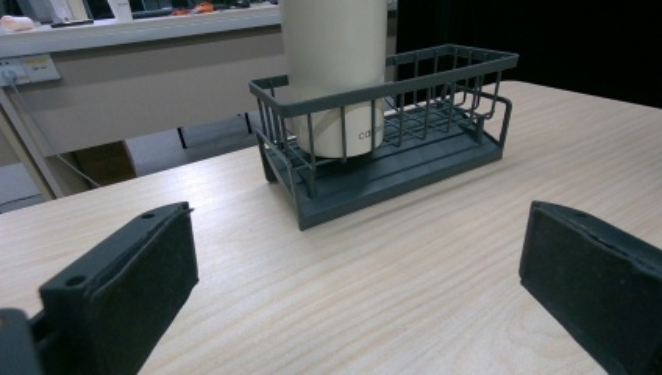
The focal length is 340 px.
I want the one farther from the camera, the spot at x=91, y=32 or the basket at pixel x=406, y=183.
the spot at x=91, y=32
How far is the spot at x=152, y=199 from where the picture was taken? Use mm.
about 342 millimetres
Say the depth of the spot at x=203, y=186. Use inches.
about 14.0 inches
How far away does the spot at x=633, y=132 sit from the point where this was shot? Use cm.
about 40.1 centimetres
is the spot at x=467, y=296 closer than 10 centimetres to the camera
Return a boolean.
false
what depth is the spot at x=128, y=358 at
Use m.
about 0.064 metres
